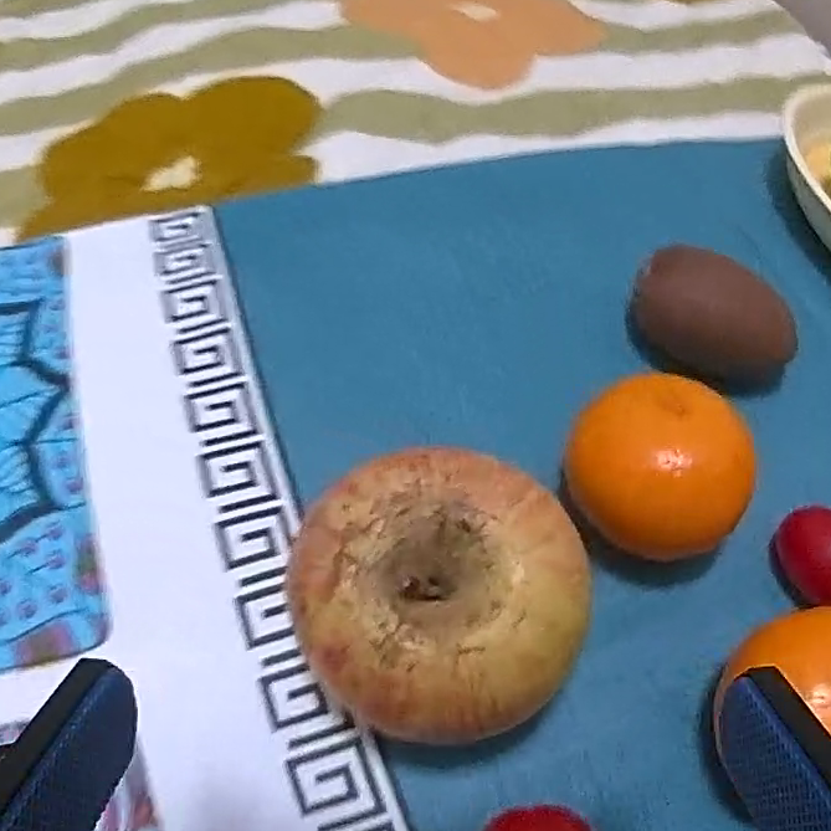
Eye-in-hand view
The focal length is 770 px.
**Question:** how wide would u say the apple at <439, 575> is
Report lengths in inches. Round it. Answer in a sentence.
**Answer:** The apple at <439, 575> is roughly 3 inches across.

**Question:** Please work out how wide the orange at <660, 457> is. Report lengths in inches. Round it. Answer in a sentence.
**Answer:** The orange at <660, 457> is roughly 2 inches across.

